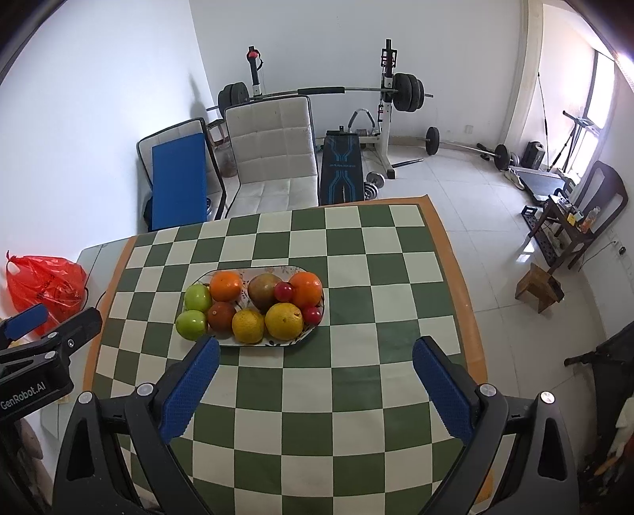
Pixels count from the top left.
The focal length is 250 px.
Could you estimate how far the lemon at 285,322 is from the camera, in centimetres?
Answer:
36.1 cm
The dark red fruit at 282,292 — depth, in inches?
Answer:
15.1 in
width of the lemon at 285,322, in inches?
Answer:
2.3 in
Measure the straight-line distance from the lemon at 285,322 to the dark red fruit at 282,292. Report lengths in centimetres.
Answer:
5.0 cm
